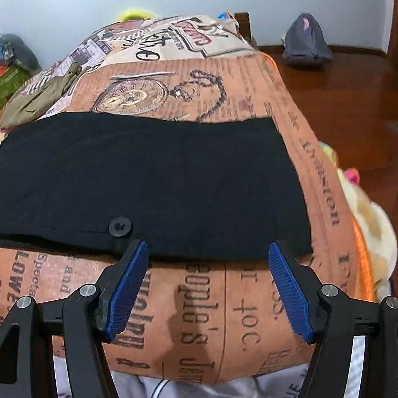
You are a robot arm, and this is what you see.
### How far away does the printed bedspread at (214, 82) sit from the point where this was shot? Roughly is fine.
0.36 meters.

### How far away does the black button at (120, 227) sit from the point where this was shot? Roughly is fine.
0.16 meters.

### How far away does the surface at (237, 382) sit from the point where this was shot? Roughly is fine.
0.15 meters.

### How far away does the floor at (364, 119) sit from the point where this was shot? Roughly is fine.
0.94 meters.

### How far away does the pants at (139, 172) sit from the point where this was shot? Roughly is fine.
0.20 meters.

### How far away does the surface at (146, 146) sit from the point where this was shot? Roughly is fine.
0.23 meters.

